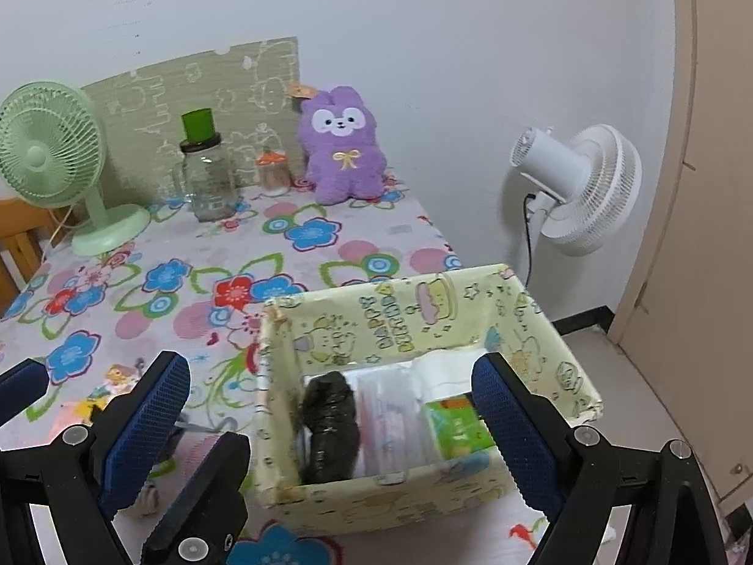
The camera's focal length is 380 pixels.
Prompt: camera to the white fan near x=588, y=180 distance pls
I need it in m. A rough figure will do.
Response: Approximately 0.60 m

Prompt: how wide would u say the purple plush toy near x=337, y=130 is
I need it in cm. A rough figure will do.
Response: Approximately 12 cm

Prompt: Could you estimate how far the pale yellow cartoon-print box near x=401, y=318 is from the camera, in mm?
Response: Approximately 291 mm

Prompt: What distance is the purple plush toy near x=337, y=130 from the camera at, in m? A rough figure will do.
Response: Approximately 0.61 m

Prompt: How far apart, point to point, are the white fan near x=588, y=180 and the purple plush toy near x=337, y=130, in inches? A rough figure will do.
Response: Approximately 19 in

